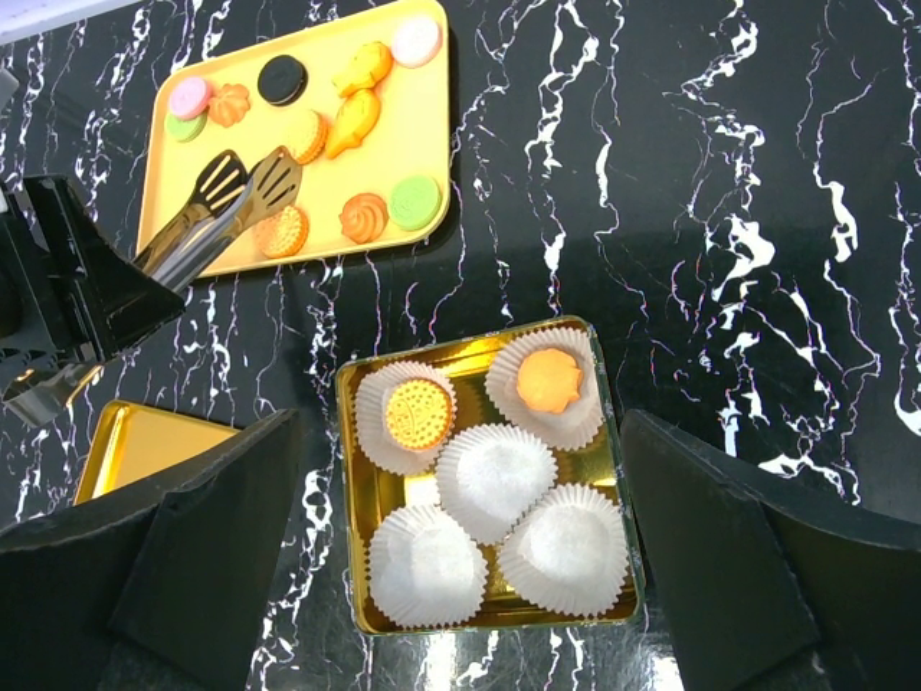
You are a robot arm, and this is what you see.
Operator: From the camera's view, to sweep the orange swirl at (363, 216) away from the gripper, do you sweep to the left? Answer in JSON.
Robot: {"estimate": "yes"}
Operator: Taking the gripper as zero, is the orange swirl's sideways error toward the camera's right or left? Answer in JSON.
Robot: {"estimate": "left"}
